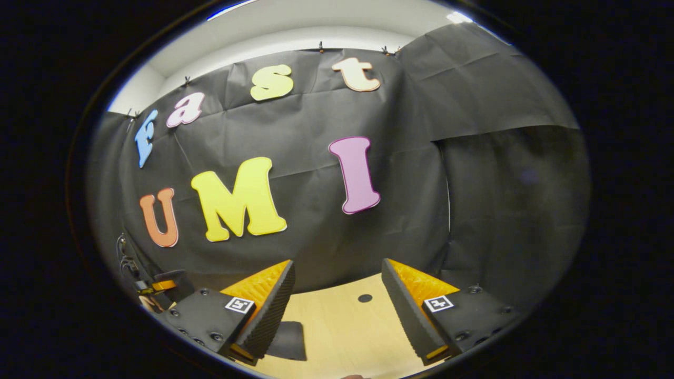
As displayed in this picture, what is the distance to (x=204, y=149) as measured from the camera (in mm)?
570

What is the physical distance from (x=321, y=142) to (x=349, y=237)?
0.48 meters

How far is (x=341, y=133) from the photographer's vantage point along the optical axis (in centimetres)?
67.5

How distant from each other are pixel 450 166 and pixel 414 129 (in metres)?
0.27

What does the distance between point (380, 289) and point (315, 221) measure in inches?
17.66

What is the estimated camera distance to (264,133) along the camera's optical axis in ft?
2.06

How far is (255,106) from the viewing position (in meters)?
0.61

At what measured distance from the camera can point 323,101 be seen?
0.67 metres

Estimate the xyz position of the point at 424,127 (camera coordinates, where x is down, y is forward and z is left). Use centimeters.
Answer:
(-38.4, 72.6, -44.2)

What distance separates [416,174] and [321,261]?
2.079 feet

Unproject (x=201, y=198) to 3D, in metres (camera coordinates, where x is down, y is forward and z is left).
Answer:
(0.026, 0.579, 0.612)

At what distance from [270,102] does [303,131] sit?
24.0 centimetres

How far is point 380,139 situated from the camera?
699 millimetres

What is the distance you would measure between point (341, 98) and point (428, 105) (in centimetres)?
44.3

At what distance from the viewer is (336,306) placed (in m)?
0.56

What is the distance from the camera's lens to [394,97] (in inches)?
27.15

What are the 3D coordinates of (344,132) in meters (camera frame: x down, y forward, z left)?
(-0.295, 0.675, -0.028)

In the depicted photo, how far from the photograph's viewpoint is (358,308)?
0.51m
